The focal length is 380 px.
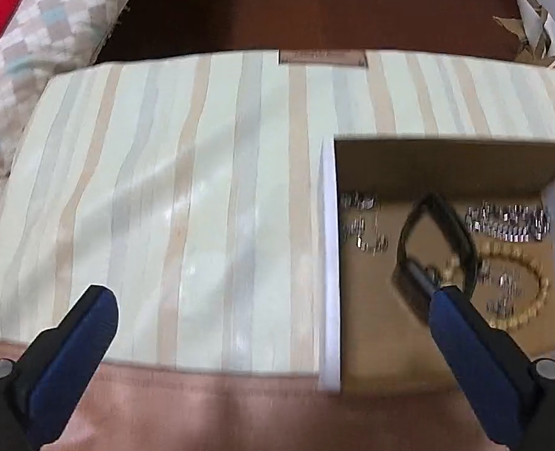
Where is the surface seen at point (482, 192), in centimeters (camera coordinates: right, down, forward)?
(13.9, -1.9, 22.8)

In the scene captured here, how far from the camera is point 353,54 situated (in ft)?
0.949

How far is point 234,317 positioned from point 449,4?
118.3 cm

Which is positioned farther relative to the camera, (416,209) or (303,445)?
(416,209)

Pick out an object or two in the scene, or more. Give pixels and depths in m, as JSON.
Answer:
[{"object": "pale striped cloth", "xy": [176, 203], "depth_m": 0.246}]

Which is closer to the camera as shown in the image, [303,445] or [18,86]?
[303,445]

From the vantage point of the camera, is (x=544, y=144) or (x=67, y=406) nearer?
(x=67, y=406)

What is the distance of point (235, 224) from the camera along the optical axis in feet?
0.787

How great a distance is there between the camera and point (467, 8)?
94.6 centimetres

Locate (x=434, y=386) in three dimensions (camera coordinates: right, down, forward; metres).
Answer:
(0.093, 0.099, 0.199)

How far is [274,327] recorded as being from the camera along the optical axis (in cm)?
21.7

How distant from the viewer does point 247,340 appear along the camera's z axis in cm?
21.5

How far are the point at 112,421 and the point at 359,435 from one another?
0.478 feet

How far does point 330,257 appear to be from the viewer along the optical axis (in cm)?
15.9

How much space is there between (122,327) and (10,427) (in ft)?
0.577

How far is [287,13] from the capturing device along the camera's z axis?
0.941 meters

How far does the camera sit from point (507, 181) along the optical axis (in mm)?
216

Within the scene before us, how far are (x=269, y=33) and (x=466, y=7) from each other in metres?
0.655
